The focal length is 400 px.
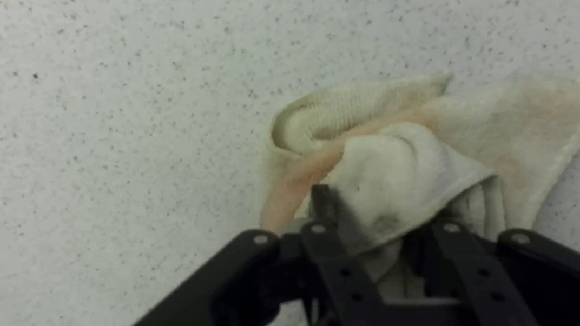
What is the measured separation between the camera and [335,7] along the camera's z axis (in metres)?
0.172

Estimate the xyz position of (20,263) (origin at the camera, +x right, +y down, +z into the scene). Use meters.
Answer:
(-0.169, 0.063, 0.248)

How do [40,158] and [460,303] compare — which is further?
[40,158]

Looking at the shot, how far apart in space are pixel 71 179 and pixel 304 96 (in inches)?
5.54

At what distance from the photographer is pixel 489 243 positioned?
129 millimetres

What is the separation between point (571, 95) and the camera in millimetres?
160

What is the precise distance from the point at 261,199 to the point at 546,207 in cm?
13.7

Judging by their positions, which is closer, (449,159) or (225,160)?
(449,159)

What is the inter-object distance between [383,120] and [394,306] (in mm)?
96

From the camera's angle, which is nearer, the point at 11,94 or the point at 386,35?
the point at 386,35

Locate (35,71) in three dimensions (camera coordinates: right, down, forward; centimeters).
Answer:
(-13.2, -4.8, 20.5)

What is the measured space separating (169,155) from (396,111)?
117mm

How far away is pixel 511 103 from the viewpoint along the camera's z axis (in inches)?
6.55

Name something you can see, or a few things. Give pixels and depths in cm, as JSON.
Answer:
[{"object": "cloth", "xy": [523, 122], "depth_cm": 16.7}]

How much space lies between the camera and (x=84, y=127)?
0.210 meters

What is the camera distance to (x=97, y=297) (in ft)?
0.808

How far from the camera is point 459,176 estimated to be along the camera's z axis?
149 mm

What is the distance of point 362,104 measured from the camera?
0.176 meters
